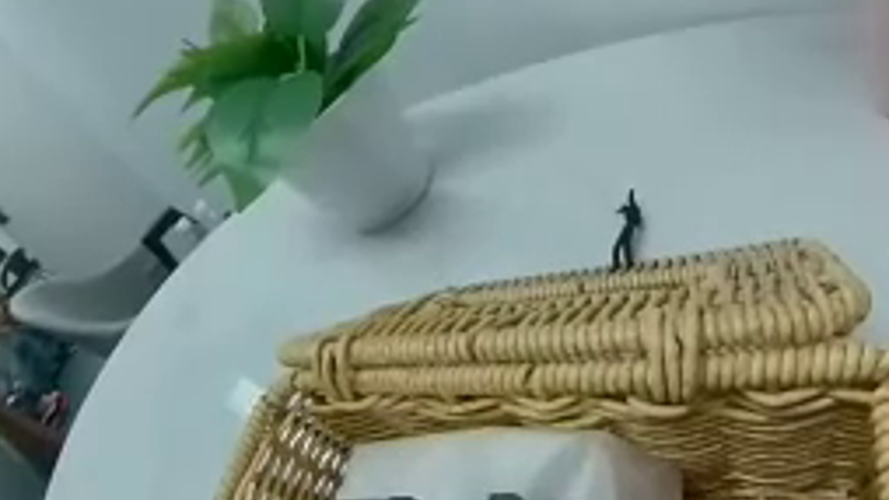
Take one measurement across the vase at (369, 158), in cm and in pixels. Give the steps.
Real span ≈ 8.2 cm
Edges: (320, 207), (407, 121)
Apparent span = √((407 - 320)² + (207 - 121)²) = 122 px
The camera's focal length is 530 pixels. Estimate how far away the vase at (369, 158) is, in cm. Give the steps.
Depth = focal length × real span / apparent span = 530 × 8.2 / 122 = 35.6 cm
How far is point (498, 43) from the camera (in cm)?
45.0
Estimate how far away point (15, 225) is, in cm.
231.0
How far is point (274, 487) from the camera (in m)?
0.168
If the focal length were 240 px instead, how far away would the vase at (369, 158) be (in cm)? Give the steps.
Depth = focal length × real span / apparent span = 240 × 8.2 / 122 = 16.1 cm
